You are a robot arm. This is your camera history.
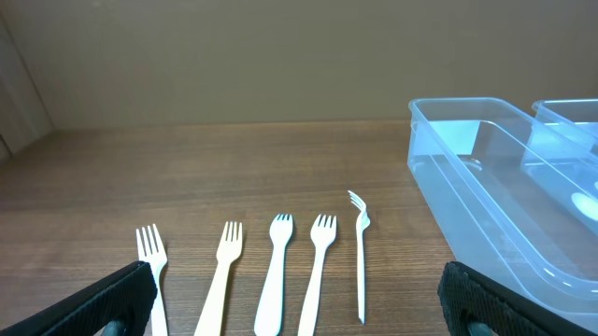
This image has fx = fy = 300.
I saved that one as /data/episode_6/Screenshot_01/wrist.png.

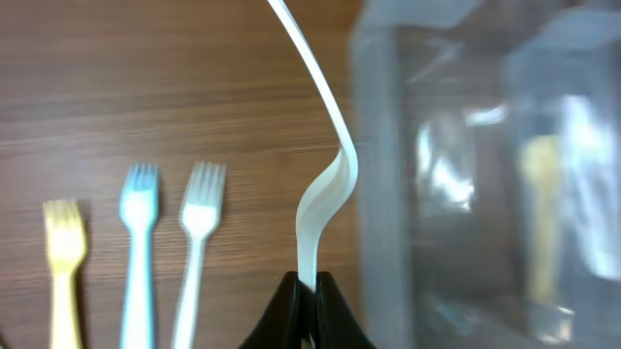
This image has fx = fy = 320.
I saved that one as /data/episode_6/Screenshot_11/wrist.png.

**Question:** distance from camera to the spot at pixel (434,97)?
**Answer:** 303 mm.

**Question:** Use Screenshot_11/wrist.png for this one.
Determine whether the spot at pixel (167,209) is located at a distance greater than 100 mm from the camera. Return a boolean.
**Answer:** True

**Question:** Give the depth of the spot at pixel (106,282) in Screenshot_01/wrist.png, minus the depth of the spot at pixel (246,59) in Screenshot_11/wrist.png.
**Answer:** -204 mm.

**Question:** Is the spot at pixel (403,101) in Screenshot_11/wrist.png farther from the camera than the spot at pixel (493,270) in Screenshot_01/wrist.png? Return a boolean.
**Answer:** True

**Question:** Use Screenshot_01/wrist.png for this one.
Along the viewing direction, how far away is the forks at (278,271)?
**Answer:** 303 mm.

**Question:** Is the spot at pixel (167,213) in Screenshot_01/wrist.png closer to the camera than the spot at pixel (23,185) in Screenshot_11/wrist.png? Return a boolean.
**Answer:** False

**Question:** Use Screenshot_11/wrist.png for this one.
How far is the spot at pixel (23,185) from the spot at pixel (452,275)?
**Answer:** 371 mm.

